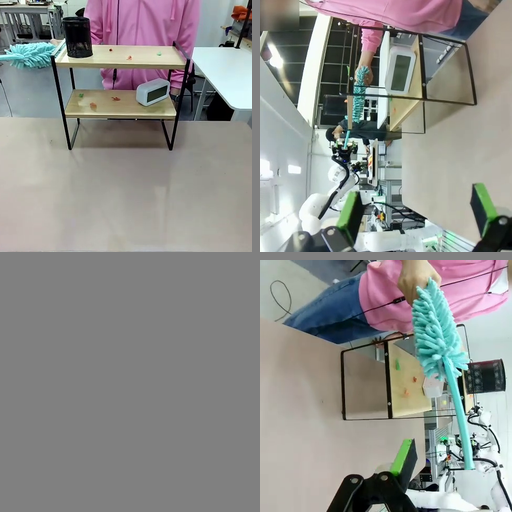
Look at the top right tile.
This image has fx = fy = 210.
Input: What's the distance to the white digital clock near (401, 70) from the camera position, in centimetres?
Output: 58.5
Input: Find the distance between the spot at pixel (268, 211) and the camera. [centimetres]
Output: 274.5
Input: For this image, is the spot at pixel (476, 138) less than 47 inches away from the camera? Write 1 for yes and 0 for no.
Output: 1
